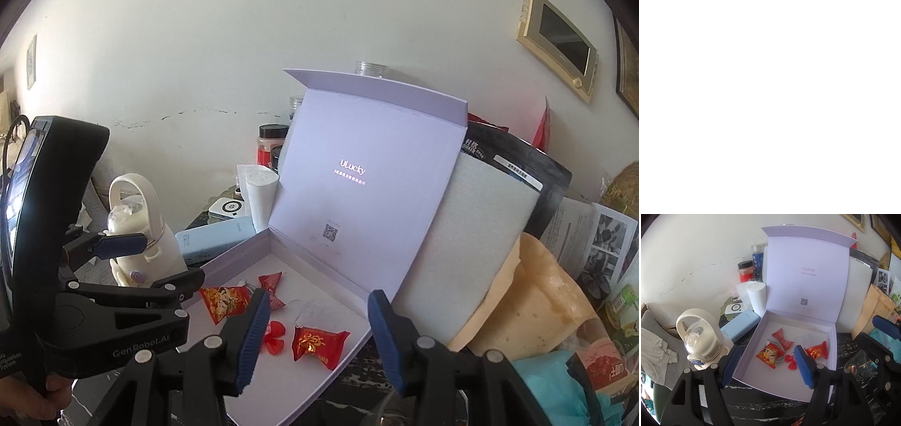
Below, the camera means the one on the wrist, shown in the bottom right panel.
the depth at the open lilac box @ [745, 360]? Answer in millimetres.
228
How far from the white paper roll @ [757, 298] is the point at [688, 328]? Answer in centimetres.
19.9
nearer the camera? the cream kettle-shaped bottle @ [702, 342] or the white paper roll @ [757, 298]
cream kettle-shaped bottle
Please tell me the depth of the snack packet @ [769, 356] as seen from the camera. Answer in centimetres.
22.7
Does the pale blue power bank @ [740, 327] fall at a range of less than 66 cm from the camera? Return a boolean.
True
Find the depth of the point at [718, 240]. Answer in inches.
10.7
